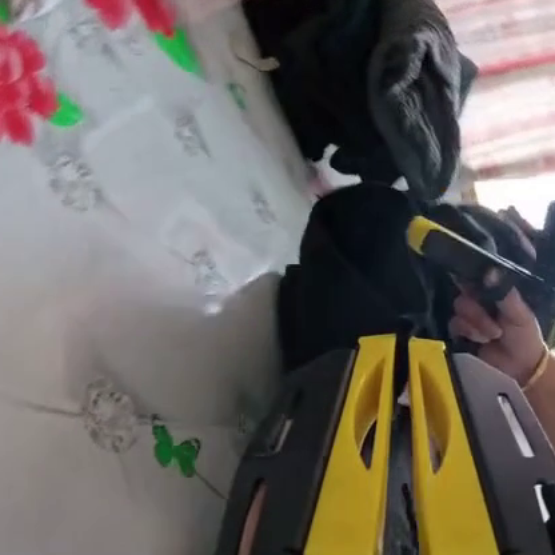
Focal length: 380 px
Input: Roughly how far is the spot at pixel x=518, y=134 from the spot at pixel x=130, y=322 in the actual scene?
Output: 249.5 cm
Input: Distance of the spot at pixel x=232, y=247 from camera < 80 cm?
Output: yes
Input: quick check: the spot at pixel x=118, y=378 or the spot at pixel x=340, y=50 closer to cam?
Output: the spot at pixel x=118, y=378
